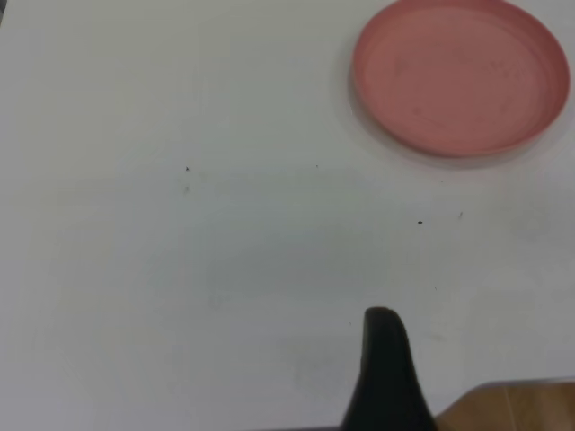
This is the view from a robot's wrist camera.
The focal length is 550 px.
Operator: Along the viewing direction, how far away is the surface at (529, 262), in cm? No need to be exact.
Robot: Approximately 45 centimetres.
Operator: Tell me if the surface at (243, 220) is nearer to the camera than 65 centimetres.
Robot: Yes.
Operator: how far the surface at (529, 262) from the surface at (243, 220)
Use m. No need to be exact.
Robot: Approximately 0.24 metres.
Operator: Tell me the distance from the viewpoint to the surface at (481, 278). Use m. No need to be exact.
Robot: Approximately 0.44 metres.
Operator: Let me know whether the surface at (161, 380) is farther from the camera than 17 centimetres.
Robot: Yes.
